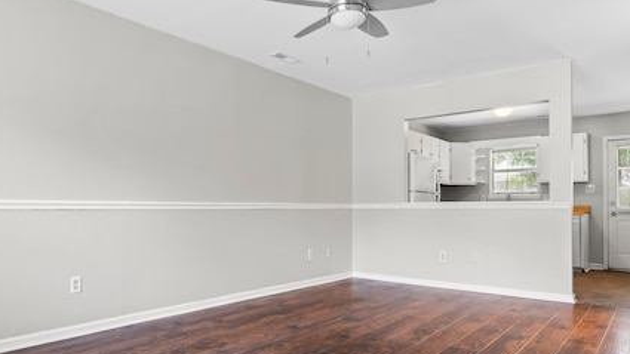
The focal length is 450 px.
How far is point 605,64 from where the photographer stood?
479cm

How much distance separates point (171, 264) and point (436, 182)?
14.0 ft

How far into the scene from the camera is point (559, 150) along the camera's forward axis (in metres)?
4.54

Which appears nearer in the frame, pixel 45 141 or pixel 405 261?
pixel 45 141

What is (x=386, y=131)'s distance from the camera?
5727 millimetres

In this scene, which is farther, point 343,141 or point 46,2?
point 343,141

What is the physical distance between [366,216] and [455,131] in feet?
10.9

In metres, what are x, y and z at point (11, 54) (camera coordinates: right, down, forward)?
(-1.92, -0.78, 2.75)

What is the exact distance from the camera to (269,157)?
15.4ft

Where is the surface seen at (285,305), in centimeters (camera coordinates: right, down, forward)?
(-28, 117, 404)

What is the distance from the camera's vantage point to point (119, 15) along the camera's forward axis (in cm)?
338

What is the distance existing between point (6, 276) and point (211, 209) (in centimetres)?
172

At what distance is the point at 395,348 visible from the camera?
9.33 feet

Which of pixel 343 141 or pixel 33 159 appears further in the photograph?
pixel 343 141

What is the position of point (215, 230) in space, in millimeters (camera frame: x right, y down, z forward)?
(-912, 488, 4042)

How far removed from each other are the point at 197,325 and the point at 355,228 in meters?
2.94

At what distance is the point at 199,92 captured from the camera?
13.1 feet

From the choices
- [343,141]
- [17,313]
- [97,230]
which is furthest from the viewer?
[343,141]

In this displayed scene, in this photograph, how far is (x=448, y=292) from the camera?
483 centimetres

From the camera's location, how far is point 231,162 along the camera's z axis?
4258mm

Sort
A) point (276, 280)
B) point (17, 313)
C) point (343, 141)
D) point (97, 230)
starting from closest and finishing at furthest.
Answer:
point (17, 313), point (97, 230), point (276, 280), point (343, 141)

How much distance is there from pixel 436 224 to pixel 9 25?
4427 millimetres

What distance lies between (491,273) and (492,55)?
2196mm
